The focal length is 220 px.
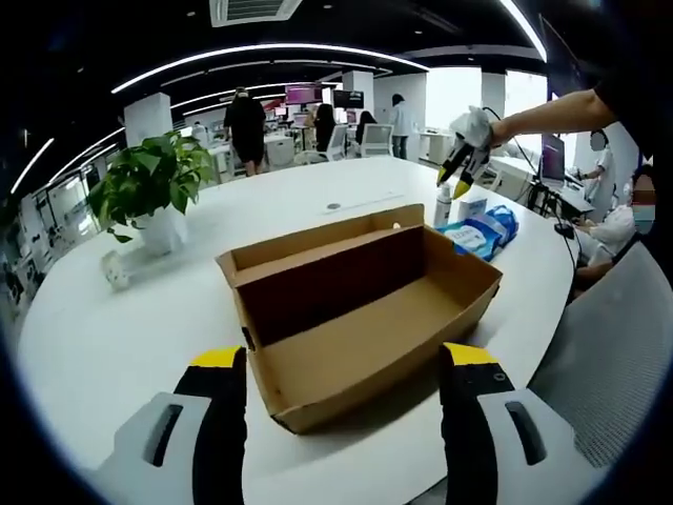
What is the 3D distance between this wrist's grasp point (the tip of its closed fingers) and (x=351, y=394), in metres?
0.071

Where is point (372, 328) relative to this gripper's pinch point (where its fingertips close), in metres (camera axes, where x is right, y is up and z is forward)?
(0.041, -0.054, 0.160)

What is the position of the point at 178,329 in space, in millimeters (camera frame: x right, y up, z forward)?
(-265, -126, 266)

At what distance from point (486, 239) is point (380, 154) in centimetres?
295.2

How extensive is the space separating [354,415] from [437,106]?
6.193 metres

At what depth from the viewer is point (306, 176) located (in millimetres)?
914

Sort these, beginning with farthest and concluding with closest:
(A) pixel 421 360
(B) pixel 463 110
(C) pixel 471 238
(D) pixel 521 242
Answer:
(B) pixel 463 110 → (D) pixel 521 242 → (C) pixel 471 238 → (A) pixel 421 360

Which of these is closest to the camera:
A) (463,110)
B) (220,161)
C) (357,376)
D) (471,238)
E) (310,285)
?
(357,376)

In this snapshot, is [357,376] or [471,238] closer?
[357,376]

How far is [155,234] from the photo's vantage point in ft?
1.306

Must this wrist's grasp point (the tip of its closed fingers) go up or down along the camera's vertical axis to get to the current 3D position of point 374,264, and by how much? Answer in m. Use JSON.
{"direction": "up", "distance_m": 0.031}

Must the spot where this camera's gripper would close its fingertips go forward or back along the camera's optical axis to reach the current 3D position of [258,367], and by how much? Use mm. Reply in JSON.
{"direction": "forward", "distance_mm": 29}

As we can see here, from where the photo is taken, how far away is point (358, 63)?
4.525 m

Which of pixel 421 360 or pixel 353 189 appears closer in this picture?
pixel 421 360

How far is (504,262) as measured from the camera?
393 mm

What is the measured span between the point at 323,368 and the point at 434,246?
0.236 m

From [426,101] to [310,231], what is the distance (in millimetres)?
6163

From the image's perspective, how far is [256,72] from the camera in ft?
13.572

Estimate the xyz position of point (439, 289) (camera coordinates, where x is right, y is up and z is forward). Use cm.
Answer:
(15.4, -6.3, 33.6)

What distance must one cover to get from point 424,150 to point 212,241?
5.221 m

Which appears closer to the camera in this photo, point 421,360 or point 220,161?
point 421,360

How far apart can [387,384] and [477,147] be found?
0.433m

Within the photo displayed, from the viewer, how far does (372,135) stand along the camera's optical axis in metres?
2.809

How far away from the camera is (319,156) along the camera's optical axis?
2567mm

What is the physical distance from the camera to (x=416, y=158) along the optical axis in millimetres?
4220

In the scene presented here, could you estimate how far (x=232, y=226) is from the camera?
544mm

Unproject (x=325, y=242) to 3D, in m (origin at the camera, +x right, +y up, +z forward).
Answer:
(-0.037, 0.016, 0.432)
